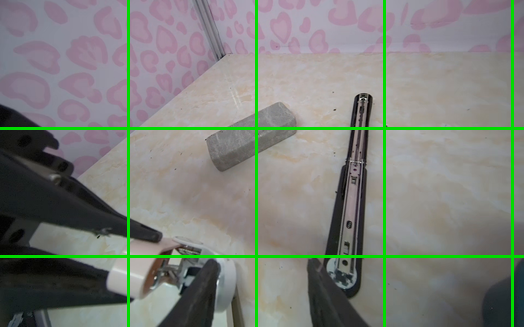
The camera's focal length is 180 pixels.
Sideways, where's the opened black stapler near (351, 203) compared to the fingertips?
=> 10.5 cm to the right.
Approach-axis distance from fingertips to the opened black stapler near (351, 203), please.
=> Approximately 10.4 cm.
